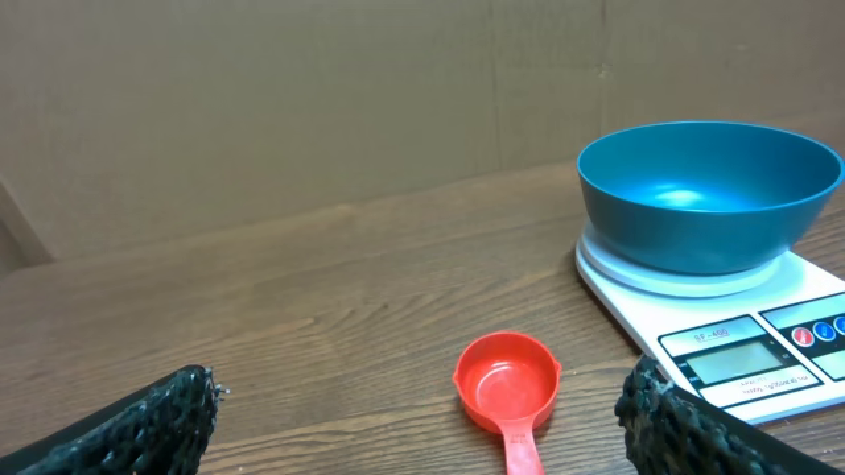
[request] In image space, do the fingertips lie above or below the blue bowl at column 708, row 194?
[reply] below
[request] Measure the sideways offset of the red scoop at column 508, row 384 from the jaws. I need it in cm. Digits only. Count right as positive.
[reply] 5.7
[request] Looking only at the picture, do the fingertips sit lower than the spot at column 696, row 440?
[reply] no
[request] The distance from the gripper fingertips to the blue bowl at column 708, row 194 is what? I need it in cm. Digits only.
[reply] 38.9
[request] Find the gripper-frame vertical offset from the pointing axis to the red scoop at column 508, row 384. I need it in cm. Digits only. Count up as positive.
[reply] -14.1
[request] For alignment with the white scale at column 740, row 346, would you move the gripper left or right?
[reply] right
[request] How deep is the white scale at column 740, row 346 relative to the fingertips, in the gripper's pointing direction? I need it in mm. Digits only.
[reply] 141
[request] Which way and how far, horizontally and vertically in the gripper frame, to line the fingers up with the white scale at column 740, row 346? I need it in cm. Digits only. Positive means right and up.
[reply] [20.0, -10.7]
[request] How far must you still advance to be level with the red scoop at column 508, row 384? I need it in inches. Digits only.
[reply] 5.6
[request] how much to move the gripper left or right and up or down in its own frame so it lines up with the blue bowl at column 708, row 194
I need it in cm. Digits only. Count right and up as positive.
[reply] [25.4, -6.0]
